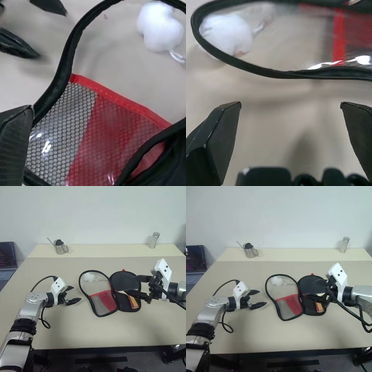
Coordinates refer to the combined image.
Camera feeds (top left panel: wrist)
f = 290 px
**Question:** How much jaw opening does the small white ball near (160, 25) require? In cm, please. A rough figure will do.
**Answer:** around 4 centimeters

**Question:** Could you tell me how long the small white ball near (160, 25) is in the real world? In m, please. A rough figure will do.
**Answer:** around 0.07 meters

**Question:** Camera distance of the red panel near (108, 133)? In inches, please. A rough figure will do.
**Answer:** around 11 inches

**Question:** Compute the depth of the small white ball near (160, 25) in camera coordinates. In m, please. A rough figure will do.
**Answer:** around 0.34 meters

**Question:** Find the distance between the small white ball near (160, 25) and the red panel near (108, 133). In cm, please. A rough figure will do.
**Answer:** around 15 centimeters

